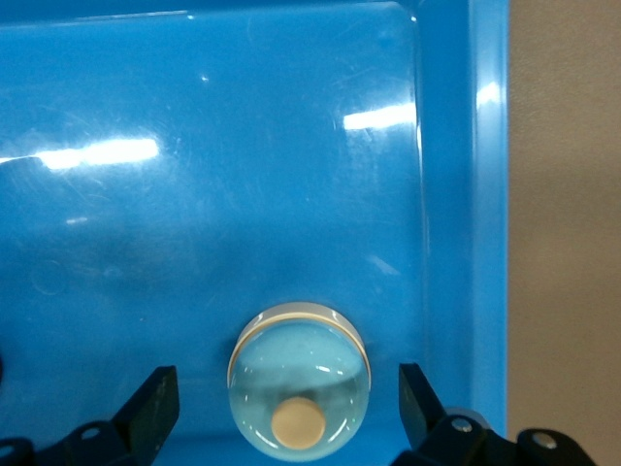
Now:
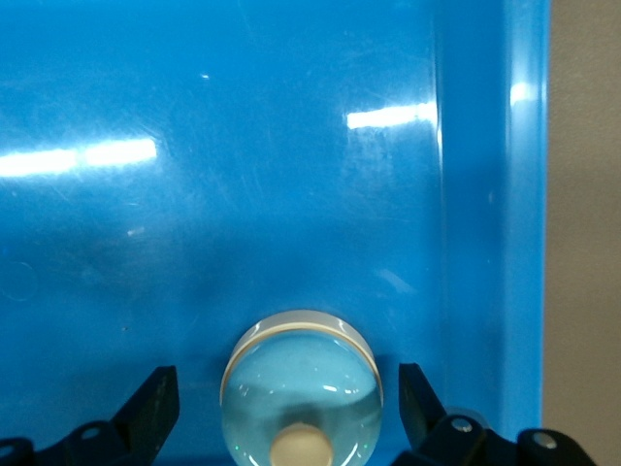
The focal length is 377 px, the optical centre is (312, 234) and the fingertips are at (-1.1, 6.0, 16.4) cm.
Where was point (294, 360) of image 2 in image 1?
[292, 345]
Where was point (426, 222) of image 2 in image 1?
[408, 224]
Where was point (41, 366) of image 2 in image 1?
[68, 353]
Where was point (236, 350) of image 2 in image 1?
[241, 337]
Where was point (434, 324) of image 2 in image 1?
[416, 314]
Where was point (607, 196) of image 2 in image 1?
[569, 200]
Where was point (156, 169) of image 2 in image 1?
[171, 178]
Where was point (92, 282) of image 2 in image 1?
[114, 278]
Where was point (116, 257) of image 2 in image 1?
[135, 256]
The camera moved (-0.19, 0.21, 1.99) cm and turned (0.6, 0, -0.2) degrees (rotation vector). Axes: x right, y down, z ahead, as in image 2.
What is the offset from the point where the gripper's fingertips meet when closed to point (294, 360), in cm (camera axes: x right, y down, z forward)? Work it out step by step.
In image 1: (292, 345)
Lens distortion: small
Corrected for the turn = (292, 345) rotated by (-0.6, 0, 0.2) degrees = (292, 349)
Shift in y = 349 - 360 = -11 px
Pixels from centre = 349 - 234 = 115 px
Depth = (focal length * move down - pixels from centre * move ahead) / shift = (377 * 0.21 - 115 * 1.99) / (-11) = (79.17 - 228.85) / (-11) = -149.68 / (-11) = 13.6 cm
Right of the camera = (x - centre x) * depth / focal length = (294 - 312) * 13.6 / 377 = -0.6 cm
Down from the camera = (y - centre y) * depth / focal length = (360 - 234) * 13.6 / 377 = 4.5 cm
Offset = (right, down, depth) - fingertips = (-0.6, 4.5, 13.6) - (-1.1, 6.0, 16.4) = (0.5, -1.5, -2.8) cm
If I closed now, would that point be between the fingertips? maybe
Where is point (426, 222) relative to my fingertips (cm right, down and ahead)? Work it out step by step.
In image 1: (408, 224)
Lens distortion: small
Corrected for the turn = (408, 224) rotated by (-0.6, 0, 0.2) degrees = (408, 228)
Shift in x = 408 - 426 = -18 px
Pixels from centre = 408 - 312 = 96 px
Depth = (focal length * move right - pixels from centre * move ahead) / shift = (377 * (-0.19) - 96 * 1.99) / (-18) = (-71.63 - 191.04) / (-18) = -262.67 / (-18) = 14.6 cm
Right of the camera = (x - centre x) * depth / focal length = (426 - 312) * 14.6 / 377 = 4.4 cm
Down from the camera = (y - centre y) * depth / focal length = (222 - 234) * 14.6 / 377 = -0.5 cm
Offset = (right, down, depth) - fingertips = (4.4, -0.5, 14.6) - (-1.1, 6.0, 16.4) = (5.5, -6.5, -1.8) cm
If I closed now, would that point be between the fingertips? no
